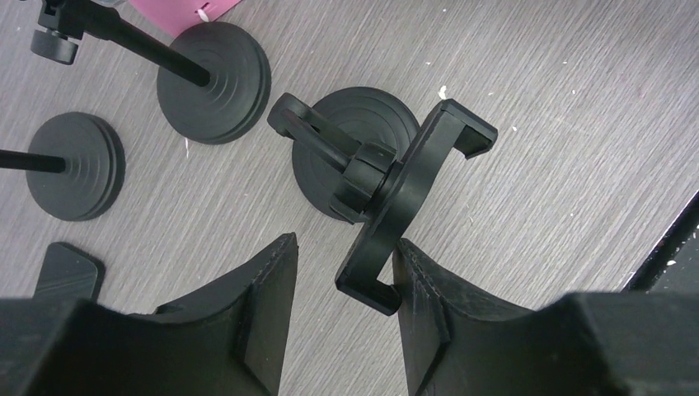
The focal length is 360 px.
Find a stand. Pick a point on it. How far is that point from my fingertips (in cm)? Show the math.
Where the fingertips would meet: at (341, 243), depth ≈ 14.9 cm
Stand: at (73, 161), depth ≈ 35.3 cm
Ahead = object depth - fingertip depth = 35.3 - 14.9 = 20.4 cm
Right of the fingertips ≈ -27.3 cm
Down from the fingertips ≈ -5.6 cm
Straight-line distance = √(ahead² + right² + down²) = √(20.4² + (-27.3)² + (-5.6)²) = 34.5 cm
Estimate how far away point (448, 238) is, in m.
0.288
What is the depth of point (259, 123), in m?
0.327
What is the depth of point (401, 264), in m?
0.126
